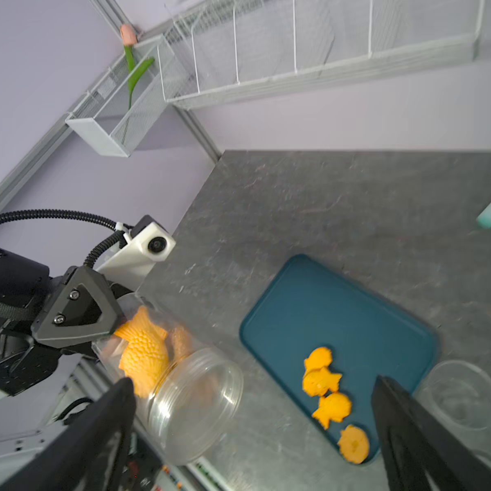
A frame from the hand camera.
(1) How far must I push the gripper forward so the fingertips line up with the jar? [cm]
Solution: 5.9 centimetres.
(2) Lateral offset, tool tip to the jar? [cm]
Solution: Left: 4.6 centimetres.
